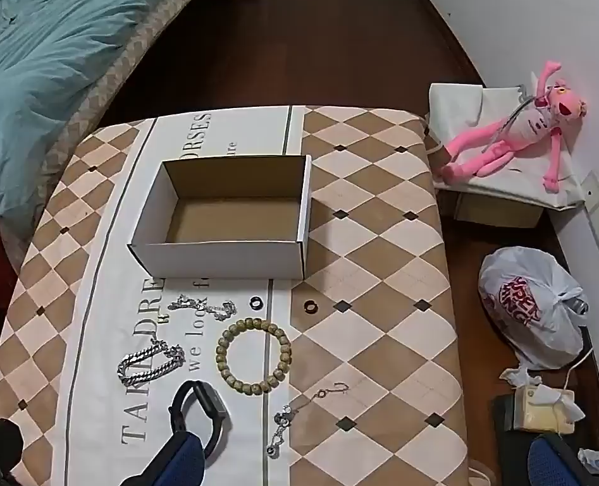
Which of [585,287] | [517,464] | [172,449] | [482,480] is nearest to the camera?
[172,449]

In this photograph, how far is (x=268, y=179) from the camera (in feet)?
1.497

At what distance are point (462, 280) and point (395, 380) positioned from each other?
0.619 meters

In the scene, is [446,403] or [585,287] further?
[585,287]

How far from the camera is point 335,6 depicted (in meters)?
1.920

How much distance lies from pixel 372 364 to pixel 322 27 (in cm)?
182.5

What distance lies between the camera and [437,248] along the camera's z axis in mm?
426

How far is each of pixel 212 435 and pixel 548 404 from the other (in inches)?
25.90

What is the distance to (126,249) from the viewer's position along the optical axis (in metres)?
0.456

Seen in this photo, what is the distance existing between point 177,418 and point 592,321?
858mm

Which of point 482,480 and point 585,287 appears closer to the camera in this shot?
point 482,480

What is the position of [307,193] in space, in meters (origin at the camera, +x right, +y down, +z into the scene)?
(0.007, -0.050, 0.389)

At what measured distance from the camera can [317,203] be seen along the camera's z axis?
0.473 metres

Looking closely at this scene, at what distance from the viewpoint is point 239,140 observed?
55.3 centimetres

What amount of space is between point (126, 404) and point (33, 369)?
0.149m

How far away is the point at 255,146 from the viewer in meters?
0.541

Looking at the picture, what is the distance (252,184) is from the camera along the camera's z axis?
0.465 m

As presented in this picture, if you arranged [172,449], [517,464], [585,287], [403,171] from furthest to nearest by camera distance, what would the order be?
1. [585,287]
2. [517,464]
3. [403,171]
4. [172,449]

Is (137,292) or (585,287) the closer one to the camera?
(137,292)

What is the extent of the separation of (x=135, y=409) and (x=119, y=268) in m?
0.172

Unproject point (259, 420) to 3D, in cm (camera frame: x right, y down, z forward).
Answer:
(-4.1, 16.1, 33.3)

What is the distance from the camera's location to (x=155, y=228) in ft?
1.417

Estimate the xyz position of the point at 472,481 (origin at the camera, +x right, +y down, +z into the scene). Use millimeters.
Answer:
(180, 250, 327)
